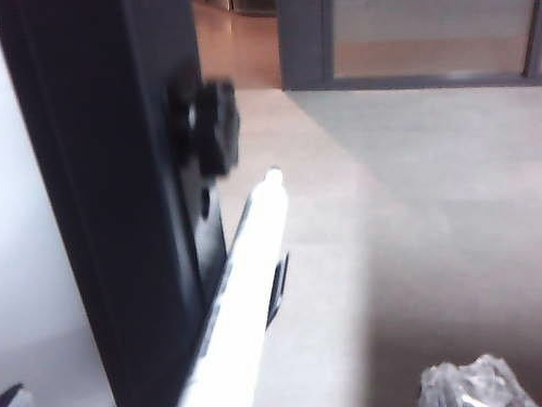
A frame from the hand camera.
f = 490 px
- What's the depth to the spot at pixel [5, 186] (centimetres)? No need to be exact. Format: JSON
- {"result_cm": 14}
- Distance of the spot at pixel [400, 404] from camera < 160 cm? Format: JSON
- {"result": true}
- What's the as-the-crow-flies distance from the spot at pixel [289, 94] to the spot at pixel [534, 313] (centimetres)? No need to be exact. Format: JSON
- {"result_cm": 184}
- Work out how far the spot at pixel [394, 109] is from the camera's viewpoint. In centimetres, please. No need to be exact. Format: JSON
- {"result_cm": 248}
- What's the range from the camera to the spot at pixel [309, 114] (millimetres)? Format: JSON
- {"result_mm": 2495}
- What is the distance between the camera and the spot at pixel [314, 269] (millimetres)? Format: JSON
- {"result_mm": 1493}
